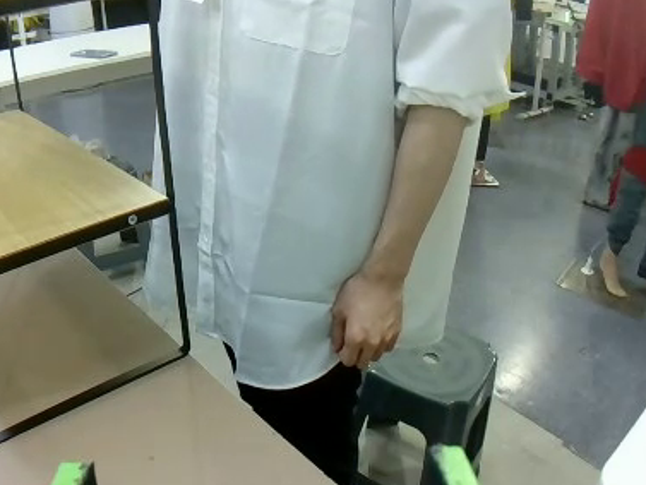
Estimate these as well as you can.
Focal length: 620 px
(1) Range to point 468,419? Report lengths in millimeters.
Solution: Looks like 1178 mm.
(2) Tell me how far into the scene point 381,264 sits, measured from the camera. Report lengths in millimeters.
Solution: Approximately 645 mm.
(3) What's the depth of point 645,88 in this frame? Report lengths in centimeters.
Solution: 188.4 cm, roughly.
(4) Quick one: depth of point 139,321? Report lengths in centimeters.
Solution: About 62.1 cm from the camera.
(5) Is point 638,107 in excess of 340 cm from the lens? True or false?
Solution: false
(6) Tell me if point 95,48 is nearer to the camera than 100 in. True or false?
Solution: true
